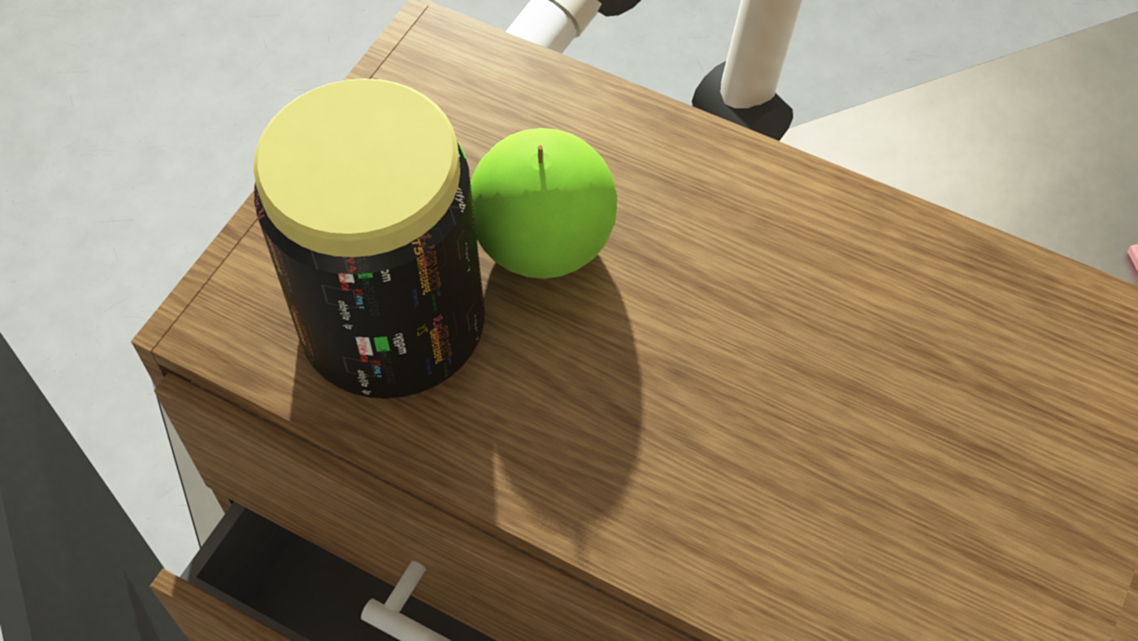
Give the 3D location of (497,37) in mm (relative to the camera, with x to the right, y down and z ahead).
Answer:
(-39, -153, 751)

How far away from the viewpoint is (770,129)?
53.67 inches

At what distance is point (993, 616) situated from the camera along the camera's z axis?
580 millimetres

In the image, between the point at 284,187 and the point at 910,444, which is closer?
the point at 284,187

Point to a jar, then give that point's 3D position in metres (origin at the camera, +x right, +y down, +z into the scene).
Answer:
(372,235), at (-0.075, -0.032, 0.528)

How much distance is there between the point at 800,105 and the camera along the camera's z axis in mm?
2604

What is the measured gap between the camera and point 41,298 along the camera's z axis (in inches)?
94.15

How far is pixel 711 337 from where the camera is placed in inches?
25.65

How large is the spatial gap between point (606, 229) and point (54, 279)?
199.5 cm

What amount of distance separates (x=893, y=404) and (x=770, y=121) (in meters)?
0.758

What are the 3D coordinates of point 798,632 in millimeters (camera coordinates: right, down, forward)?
(96, 130, 577)

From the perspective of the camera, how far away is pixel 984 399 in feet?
2.078

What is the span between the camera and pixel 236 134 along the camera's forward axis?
2577 millimetres

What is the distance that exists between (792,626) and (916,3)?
236.3cm

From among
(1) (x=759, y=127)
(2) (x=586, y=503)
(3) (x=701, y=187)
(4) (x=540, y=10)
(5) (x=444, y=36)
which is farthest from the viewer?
(1) (x=759, y=127)

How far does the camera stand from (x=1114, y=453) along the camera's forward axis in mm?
619

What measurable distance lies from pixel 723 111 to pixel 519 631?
79.1 cm

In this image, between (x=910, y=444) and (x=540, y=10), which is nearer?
(x=910, y=444)
